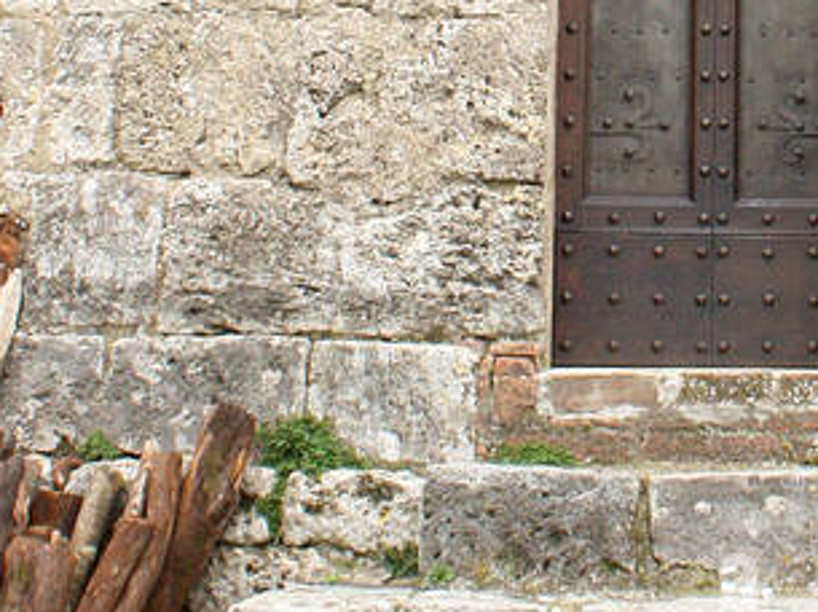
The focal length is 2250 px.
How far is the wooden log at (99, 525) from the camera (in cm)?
486.3
